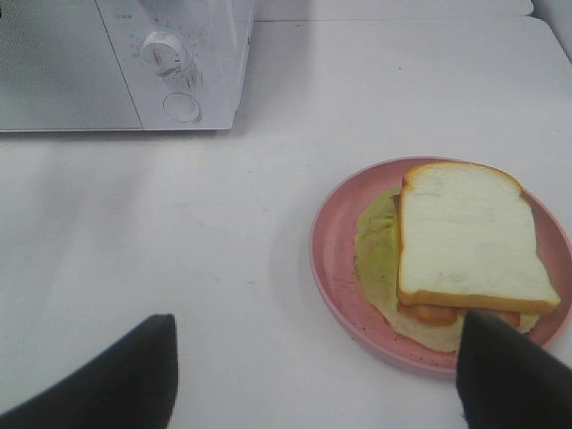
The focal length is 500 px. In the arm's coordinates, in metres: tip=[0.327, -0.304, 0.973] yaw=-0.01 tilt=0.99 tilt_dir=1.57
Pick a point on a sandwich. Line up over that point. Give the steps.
Sandwich: at (468, 240)
Going straight down, the gripper lands: below the picture
Offset right in the picture ≈ 0.117 m
Offset up in the picture ≈ 0.163 m
Picture right, in the arm's axes = (cos(yaw), sin(yaw)) = (cos(-0.01), sin(-0.01)) = (1.000, -0.010)
Picture up, in the arm's axes = (-sin(yaw), cos(yaw)) = (0.010, 1.000)
Move = offset right × picture right + offset up × picture up = 0.117 × (1.000, -0.010) + 0.163 × (0.010, 1.000) = (0.119, 0.162) m
Target = tip + move = (0.327, -0.304) + (0.119, 0.162) = (0.446, -0.142) m
Distance to move = √(0.119² + 0.162²) = 0.201 m
Lined up already (within 0.02 m)? 0.201 ≥ 0.02, so no
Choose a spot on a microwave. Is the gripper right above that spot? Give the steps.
Microwave: at (200, 60)
Going straight down, the gripper lands: below the picture
Offset right in the picture ≈ -0.103 m
Offset up in the picture ≈ 0.340 m
Picture right, in the arm's axes = (cos(yaw), sin(yaw)) = (cos(-0.01), sin(-0.01)) = (1.000, -0.010)
Picture up, in the arm's axes = (-sin(yaw), cos(yaw)) = (0.010, 1.000)
Move = offset right × picture right + offset up × picture up = -0.103 × (1.000, -0.010) + 0.340 × (0.010, 1.000) = (-0.100, 0.341) m
Target = tip + move = (0.327, -0.304) + (-0.100, 0.341) = (0.227, 0.037) m
Distance to move = √((-0.100)² + 0.341²) = 0.355 m
Lined up (within 0.02 m)? 0.355 ≥ 0.02, so no
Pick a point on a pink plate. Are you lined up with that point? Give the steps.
Pink plate: at (333, 250)
Going straight down, the gripper lands: below the picture
Offset right in the picture ≈ 0.017 m
Offset up in the picture ≈ 0.185 m
Picture right, in the arm's axes = (cos(yaw), sin(yaw)) = (cos(-0.01), sin(-0.01)) = (1.000, -0.010)
Picture up, in the arm's axes = (-sin(yaw), cos(yaw)) = (0.010, 1.000)
Move = offset right × picture right + offset up × picture up = 0.017 × (1.000, -0.010) + 0.185 × (0.010, 1.000) = (0.019, 0.185) m
Target = tip + move = (0.327, -0.304) + (0.019, 0.185) = (0.346, -0.119) m
Distance to move = √(0.019² + 0.185²) = 0.186 m
Lined up (within 0.02 m)? 0.186 ≥ 0.02, so no
